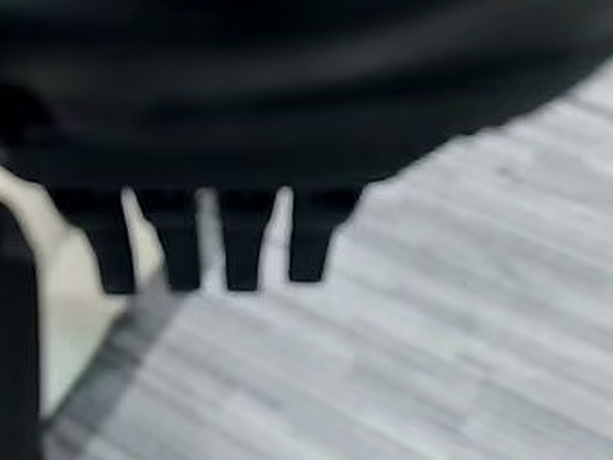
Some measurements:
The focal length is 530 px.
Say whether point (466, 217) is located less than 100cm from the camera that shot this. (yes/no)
Yes.
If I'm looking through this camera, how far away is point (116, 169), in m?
Estimated at 0.07m.
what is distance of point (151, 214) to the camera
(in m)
Roughly 0.10m from the viewpoint.
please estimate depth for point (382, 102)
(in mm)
Its depth is about 66mm.
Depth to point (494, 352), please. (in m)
It's 0.65m away.
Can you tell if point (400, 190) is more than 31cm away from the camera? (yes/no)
Yes.
